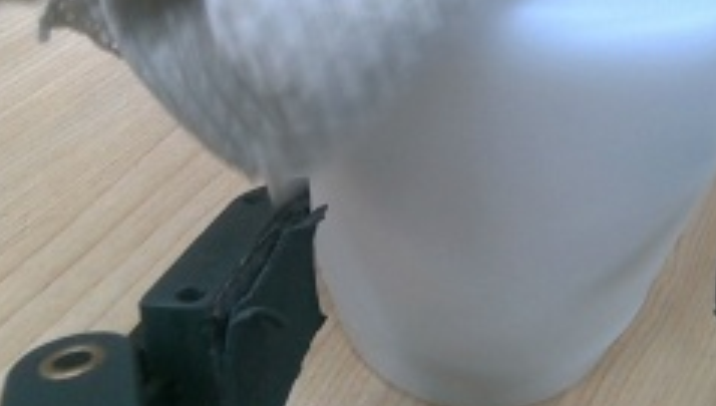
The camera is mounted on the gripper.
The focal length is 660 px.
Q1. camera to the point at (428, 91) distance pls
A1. I'd say 3.1 inches.

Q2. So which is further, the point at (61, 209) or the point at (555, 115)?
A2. The point at (61, 209) sits farther back.

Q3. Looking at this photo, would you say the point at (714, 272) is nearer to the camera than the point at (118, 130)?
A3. Yes

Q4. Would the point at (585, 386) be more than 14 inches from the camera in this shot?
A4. No

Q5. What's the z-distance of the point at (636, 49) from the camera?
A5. Approximately 2.7 inches.

